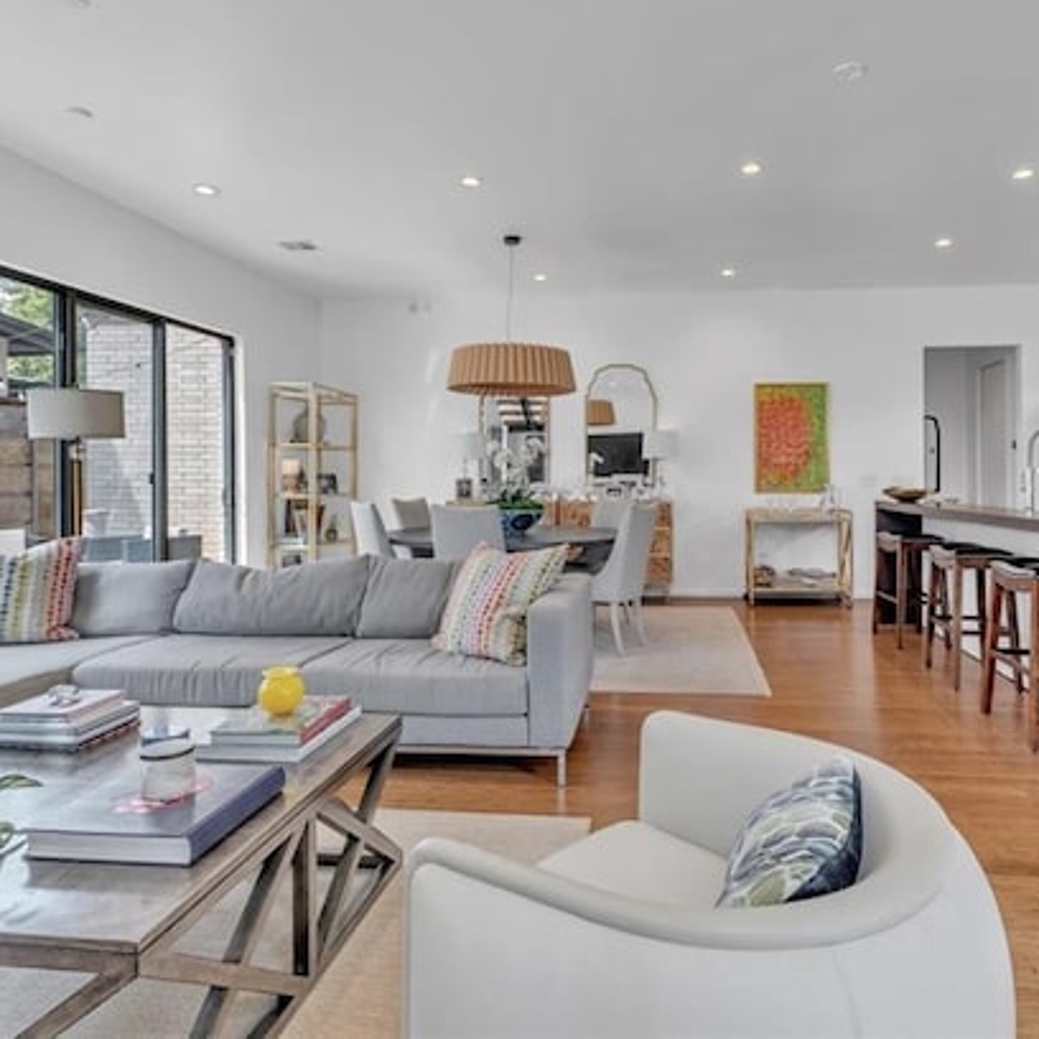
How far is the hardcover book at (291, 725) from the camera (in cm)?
186.3
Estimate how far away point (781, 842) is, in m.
1.06
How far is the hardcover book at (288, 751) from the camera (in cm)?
180.9
